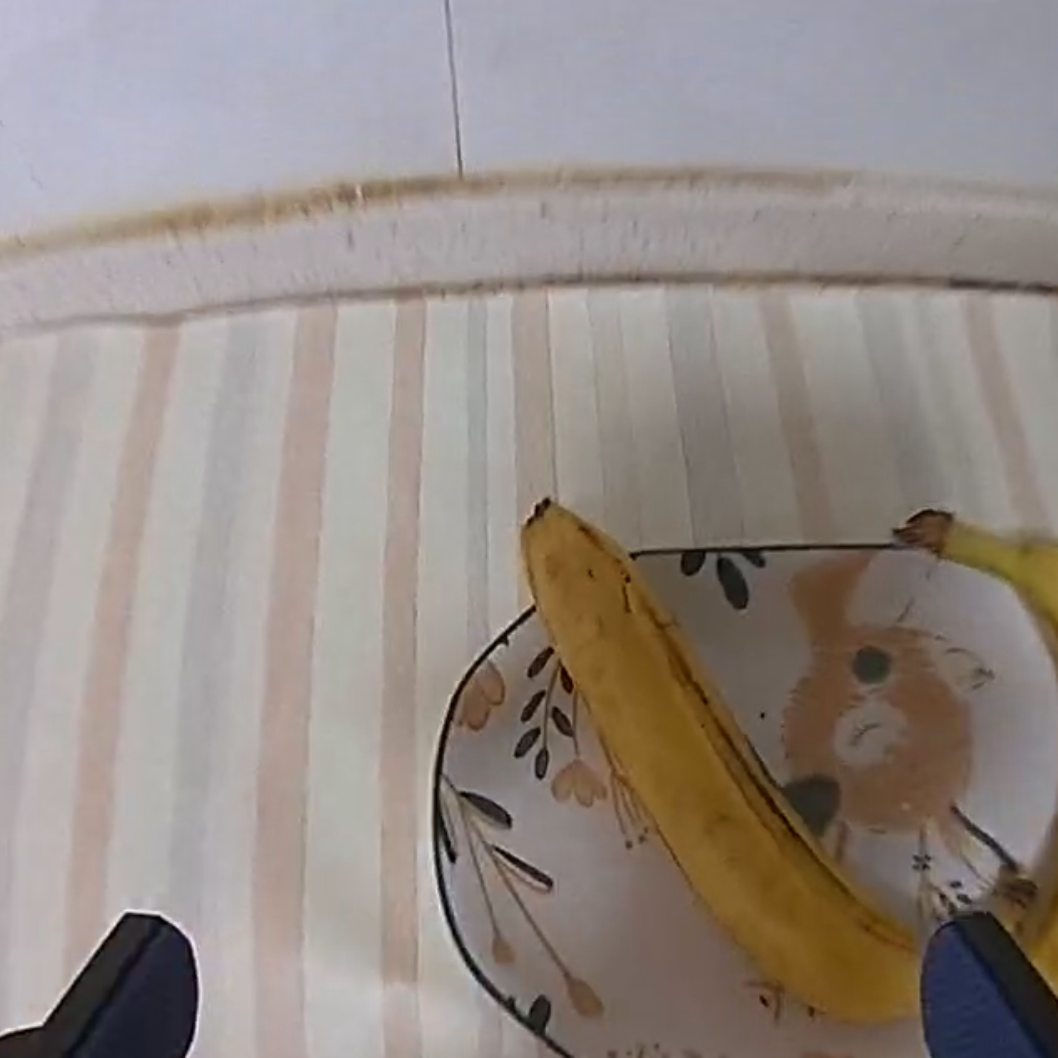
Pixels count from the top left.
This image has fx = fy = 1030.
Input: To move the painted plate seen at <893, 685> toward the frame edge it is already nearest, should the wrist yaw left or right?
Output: Left.
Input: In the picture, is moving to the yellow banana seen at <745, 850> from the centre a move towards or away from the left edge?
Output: Away from.
